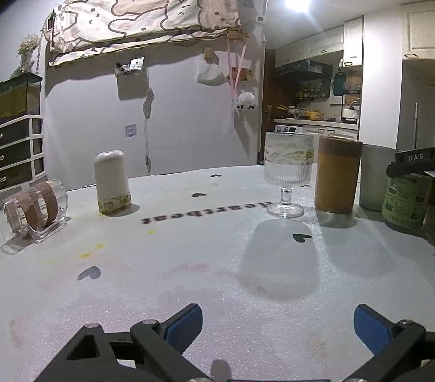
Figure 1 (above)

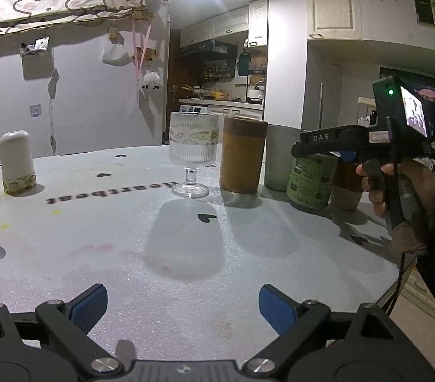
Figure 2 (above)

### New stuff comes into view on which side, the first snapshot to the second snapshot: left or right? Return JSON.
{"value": "right"}

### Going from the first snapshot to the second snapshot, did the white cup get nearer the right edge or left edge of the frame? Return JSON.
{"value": "left edge"}

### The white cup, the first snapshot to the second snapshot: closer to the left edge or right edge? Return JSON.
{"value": "left edge"}

